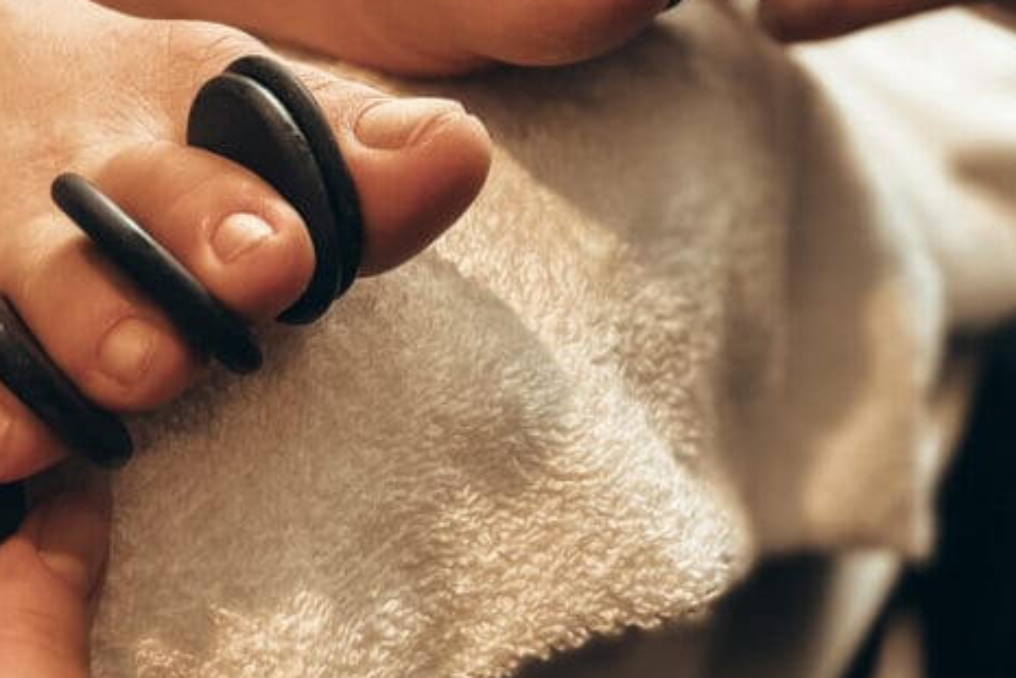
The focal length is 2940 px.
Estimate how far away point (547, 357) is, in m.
0.459
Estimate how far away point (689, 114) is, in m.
0.499
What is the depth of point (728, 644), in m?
0.583
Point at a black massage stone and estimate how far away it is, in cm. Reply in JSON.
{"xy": [278, 165], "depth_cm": 41.8}
